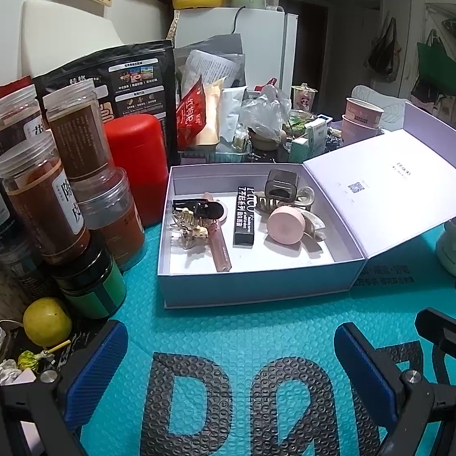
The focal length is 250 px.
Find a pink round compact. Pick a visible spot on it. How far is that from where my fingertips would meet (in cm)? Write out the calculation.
Where the fingertips would meet: at (227, 314), depth ~ 13.1 cm
Pink round compact: at (285, 225), depth ~ 31.8 cm
Forward = object depth - fingertip depth = 31.8 - 13.1 = 18.7 cm
Right of the fingertips ~ 7.4 cm
Down from the fingertips ~ -6.5 cm
Distance = sqrt(forward**2 + right**2 + down**2) = sqrt(18.7**2 + 7.4**2 + (-6.5)**2) = 21.1 cm
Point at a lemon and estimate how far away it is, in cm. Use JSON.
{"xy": [48, 324], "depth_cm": 20.1}
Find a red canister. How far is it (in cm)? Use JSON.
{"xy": [135, 136], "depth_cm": 27.5}
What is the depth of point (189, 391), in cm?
20.4
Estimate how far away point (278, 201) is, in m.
0.349
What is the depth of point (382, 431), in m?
0.162
